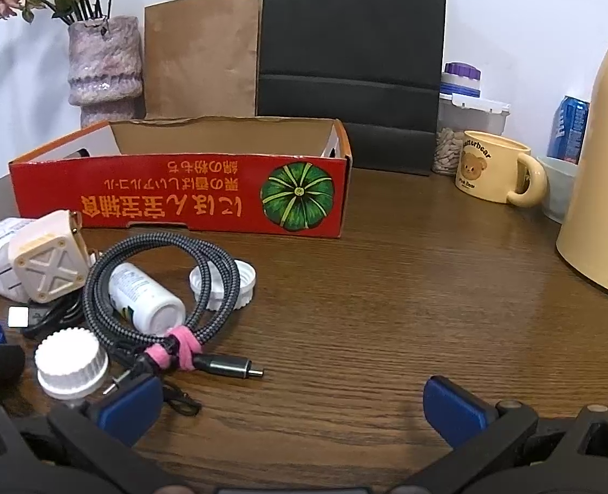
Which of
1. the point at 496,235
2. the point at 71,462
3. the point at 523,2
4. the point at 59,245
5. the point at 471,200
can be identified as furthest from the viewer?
the point at 523,2

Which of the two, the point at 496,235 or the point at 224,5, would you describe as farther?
the point at 224,5

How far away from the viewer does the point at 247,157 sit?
1.025 feet

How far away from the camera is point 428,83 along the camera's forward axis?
508mm

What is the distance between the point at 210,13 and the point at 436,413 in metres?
0.638

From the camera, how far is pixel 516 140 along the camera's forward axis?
0.633 metres

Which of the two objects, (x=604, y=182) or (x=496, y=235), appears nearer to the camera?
(x=604, y=182)

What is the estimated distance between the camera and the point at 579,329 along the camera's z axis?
241 mm

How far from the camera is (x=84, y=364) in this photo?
0.168 meters

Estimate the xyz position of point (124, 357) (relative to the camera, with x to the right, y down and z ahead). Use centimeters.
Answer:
(-8.5, 5.1, 17.1)

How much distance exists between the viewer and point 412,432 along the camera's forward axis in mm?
166

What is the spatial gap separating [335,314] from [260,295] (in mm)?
51

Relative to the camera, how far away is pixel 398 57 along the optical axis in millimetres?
501

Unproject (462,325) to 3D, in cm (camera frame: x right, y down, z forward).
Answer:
(10.3, 4.9, 24.3)

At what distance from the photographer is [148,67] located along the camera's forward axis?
0.609 meters

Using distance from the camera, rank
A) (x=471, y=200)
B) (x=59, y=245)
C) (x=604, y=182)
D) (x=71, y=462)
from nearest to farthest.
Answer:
(x=71, y=462), (x=59, y=245), (x=604, y=182), (x=471, y=200)

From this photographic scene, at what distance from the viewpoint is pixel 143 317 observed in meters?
0.197

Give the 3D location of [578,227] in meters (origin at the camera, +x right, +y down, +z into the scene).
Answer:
(0.260, -0.025, 0.317)

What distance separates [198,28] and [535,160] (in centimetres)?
52.8

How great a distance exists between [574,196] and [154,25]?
2.171ft

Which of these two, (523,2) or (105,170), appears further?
(523,2)

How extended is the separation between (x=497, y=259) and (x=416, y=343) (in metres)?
0.159

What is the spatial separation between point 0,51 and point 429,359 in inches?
40.42
